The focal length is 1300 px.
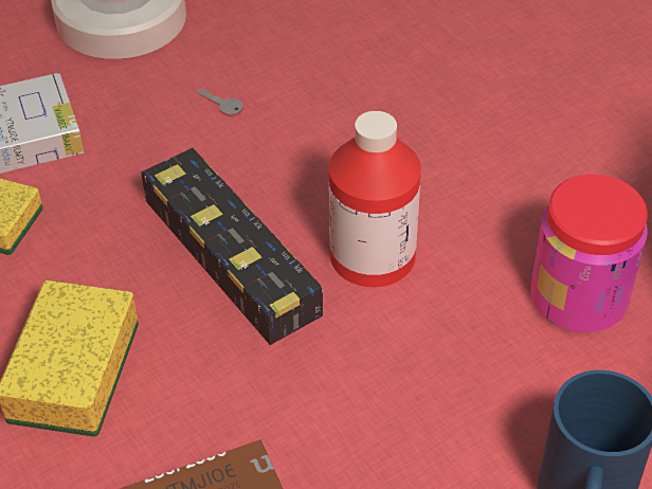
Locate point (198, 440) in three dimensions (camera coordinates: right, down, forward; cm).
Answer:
(-9.0, 13.9, 92.2)

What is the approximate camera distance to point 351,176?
94.6cm

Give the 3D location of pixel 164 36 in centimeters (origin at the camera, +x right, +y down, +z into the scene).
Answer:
(-14.8, -19.1, 120.3)

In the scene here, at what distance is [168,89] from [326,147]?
161mm

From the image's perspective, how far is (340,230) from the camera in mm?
984

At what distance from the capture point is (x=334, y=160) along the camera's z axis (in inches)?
37.93

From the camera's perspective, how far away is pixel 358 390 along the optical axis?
3.115 ft

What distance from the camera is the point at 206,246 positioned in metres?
0.998

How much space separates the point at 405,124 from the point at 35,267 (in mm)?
341

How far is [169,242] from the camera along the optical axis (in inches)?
41.31

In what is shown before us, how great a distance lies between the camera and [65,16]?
1.190 m

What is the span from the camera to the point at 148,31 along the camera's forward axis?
1186 millimetres

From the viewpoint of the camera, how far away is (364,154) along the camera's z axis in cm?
93.9

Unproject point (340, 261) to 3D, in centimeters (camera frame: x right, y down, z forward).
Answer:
(1.1, 1.4, 101.1)

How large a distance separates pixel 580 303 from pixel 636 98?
28.6 cm
